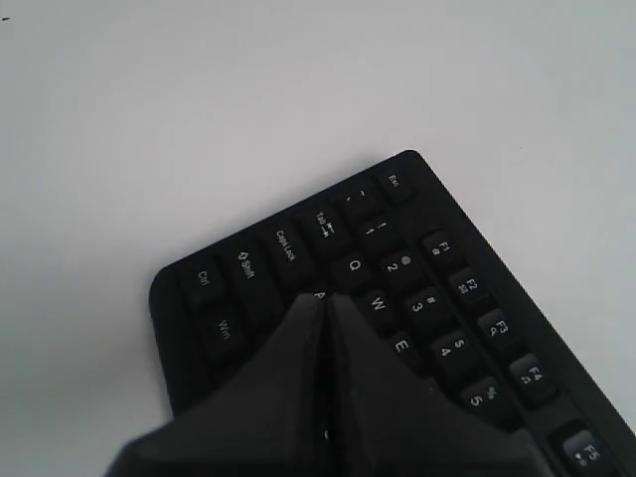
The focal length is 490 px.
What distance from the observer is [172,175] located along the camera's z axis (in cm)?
25.7

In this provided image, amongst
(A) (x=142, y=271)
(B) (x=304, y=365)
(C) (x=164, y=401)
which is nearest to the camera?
(B) (x=304, y=365)

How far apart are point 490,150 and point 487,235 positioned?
4.9cm

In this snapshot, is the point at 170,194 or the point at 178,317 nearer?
the point at 178,317

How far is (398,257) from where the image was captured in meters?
0.205

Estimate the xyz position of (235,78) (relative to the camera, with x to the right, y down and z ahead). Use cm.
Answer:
(-4.8, -8.3, 28.9)

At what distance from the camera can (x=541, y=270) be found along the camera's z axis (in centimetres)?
22.0

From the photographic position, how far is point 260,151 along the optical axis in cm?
26.1

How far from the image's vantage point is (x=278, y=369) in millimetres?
81

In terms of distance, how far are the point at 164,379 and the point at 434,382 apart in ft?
0.363

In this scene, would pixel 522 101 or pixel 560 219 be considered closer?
pixel 560 219

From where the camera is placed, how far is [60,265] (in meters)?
0.236

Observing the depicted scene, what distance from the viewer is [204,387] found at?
19.1 centimetres

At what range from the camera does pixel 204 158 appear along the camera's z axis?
0.858ft

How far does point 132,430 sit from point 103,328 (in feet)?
0.154

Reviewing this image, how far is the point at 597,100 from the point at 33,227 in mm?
300

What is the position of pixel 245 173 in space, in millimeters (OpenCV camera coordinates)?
(-37, -24, 255)

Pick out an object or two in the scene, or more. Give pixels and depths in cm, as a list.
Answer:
- keyboard (447, 299): 19.6 cm
